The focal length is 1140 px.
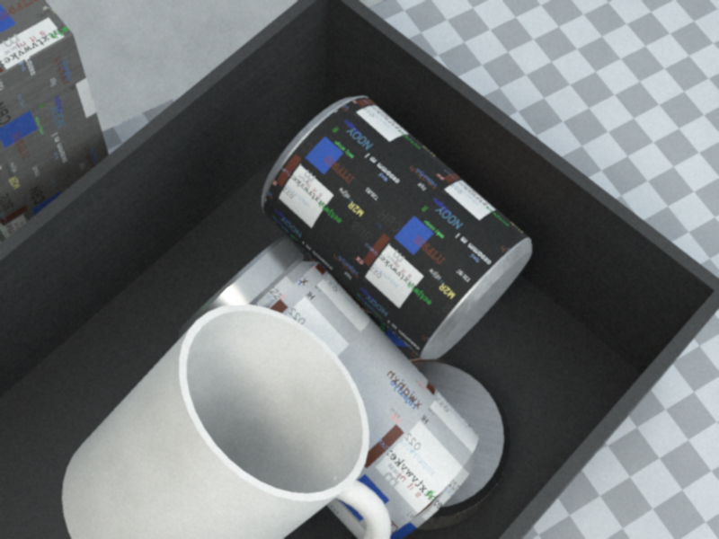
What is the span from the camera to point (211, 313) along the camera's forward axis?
437 millimetres

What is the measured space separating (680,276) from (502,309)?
0.427 ft

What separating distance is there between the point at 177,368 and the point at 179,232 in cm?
24.6

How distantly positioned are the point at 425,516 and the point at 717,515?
0.196 metres

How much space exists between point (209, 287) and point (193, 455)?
24.9 cm

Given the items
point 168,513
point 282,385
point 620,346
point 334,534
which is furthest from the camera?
point 620,346

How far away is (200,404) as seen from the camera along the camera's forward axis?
50.0 centimetres

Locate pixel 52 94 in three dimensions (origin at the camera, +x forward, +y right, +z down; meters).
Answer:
(0.521, -0.140, -0.080)

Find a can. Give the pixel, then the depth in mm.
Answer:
[394,225], 495 mm

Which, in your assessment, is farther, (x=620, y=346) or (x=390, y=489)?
(x=620, y=346)

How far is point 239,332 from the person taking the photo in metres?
0.463

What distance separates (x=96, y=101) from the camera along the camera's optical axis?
1636 mm

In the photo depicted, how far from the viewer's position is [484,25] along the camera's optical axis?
2.417ft

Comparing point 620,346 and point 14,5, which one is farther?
point 620,346

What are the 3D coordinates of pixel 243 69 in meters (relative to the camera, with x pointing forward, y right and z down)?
(0.578, -0.059, -0.101)

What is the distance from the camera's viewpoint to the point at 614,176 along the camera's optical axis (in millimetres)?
693

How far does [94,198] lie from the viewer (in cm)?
54.7

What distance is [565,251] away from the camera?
60.2 centimetres
